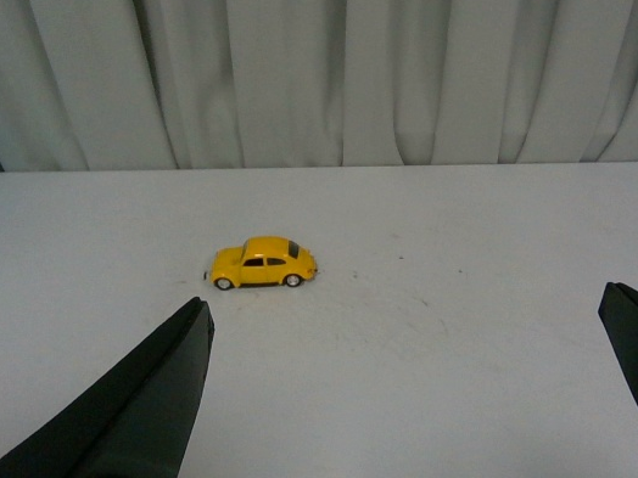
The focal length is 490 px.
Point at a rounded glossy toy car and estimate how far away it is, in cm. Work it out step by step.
Position in the image: (266, 259)
Edges: (214, 264), (313, 259)
Size in pixels = √((313 − 214)² + (264 − 259)²) = 99 px
Real size ≈ 9.3 cm
Depth = focal length × real size / size in pixels = 490 × 9.3 / 99 = 46.0 cm
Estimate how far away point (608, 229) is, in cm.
57.8
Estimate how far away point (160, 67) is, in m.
0.602
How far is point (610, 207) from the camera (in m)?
0.621
